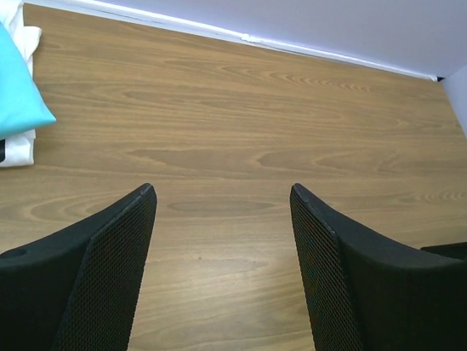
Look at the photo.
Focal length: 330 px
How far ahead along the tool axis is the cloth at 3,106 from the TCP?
I'd say 16.6 centimeters.
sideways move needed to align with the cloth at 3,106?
It's 22.7 centimeters to the left.
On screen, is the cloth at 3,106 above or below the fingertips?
In the photo, the cloth at 3,106 is above the fingertips.
